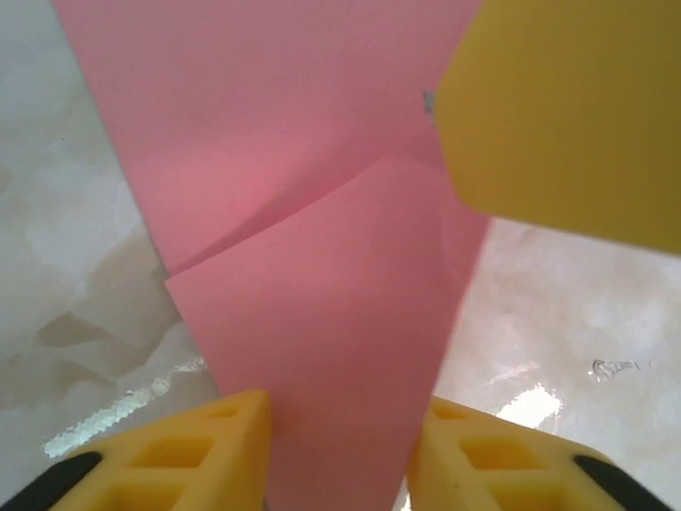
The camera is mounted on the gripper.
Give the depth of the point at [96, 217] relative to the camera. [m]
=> 0.100 metres
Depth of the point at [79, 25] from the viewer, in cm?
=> 10.3 centimetres
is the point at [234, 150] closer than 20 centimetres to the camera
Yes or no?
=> yes
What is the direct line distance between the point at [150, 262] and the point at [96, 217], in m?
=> 0.017 metres
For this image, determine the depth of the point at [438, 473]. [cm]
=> 6.4 centimetres
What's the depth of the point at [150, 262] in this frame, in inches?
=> 4.0 inches
